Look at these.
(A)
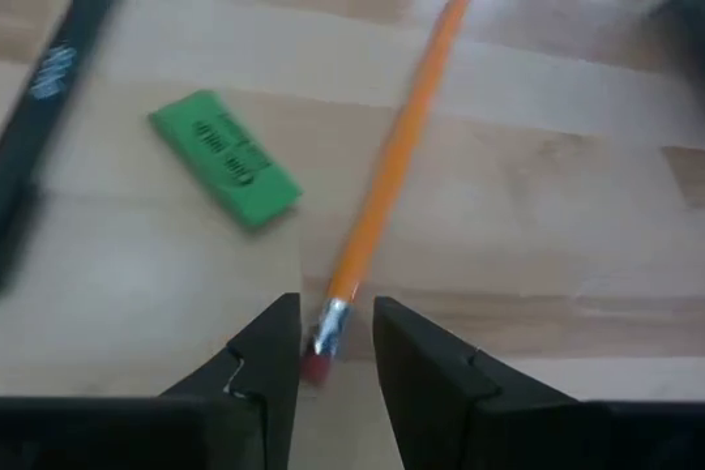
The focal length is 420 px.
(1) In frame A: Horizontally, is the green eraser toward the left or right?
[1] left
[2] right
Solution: 1
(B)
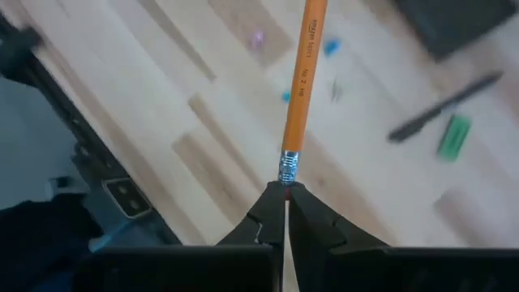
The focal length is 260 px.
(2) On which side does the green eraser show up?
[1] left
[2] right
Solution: 2
